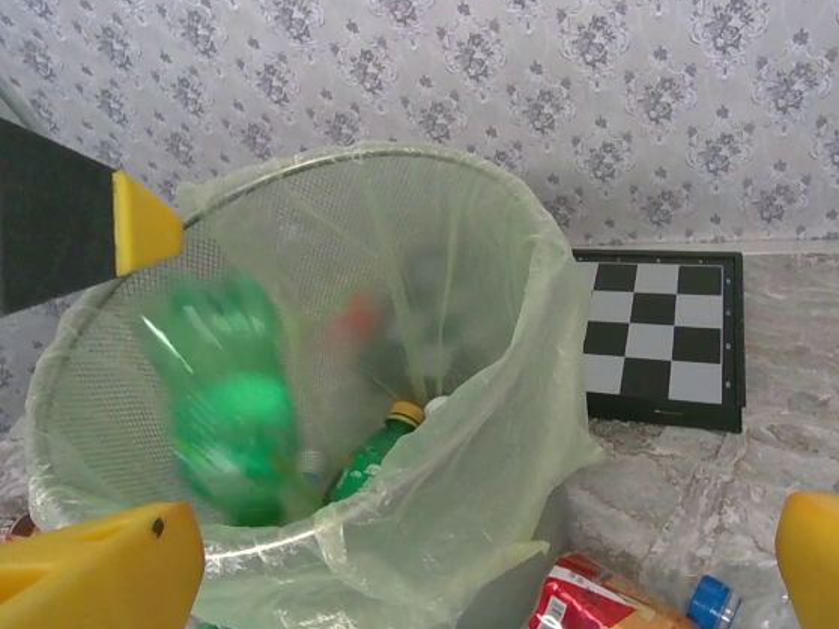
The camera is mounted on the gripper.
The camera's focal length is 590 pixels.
How much left-right adjustment before the fingers are lined up with the green bottle at (406, 416)?
(A) 6.8 cm to the right
(B) 6.8 cm to the left
=> B
With 60 cm more along my pointing direction, would I still be short of the green bottle at (406, 416)?
(A) Yes
(B) No
=> B
